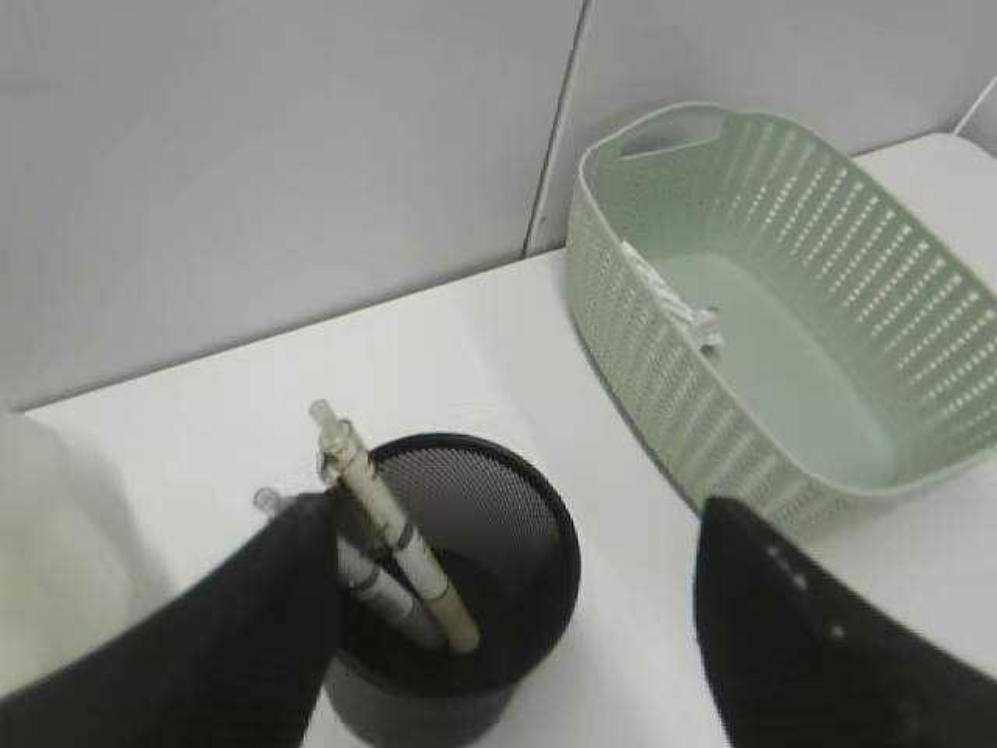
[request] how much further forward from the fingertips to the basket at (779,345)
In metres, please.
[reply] 0.299 metres
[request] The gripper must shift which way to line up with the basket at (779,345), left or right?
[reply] Right
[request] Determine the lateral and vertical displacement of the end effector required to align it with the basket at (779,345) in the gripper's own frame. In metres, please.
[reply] Right by 0.152 metres; down by 0.079 metres
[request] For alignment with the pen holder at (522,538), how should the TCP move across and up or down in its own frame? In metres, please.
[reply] Right by 0.005 metres; down by 0.083 metres
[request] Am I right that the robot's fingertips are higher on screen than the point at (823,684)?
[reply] Yes
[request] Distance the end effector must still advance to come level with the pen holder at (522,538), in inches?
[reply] 4.8 inches
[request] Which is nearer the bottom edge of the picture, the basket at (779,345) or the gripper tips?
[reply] The gripper tips
